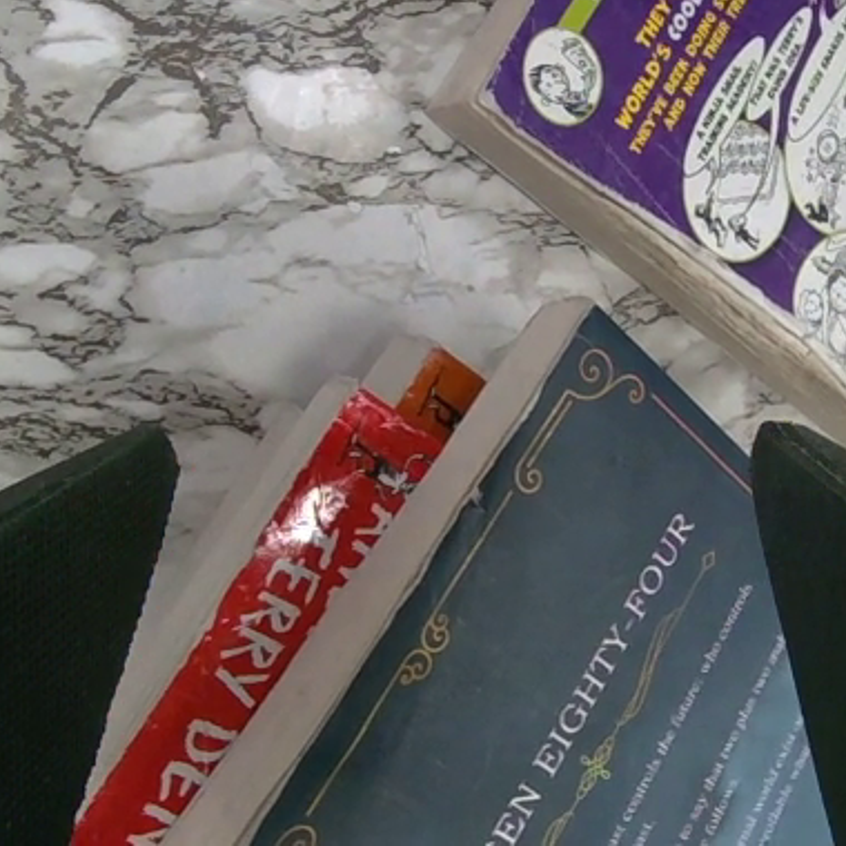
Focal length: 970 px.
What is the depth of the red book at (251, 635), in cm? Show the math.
Actual size ≈ 1.7 cm
Edge pixels: (215, 610), (288, 661)
Apparent size = √((288 − 215)² + (661 − 610)²) = 89 px
Depth = focal length × actual size ÷ apparent size = 970 × 1.7 ÷ 89 = 18.5 cm
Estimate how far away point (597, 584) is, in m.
0.19
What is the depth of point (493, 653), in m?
0.18
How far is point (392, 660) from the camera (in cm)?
16.7
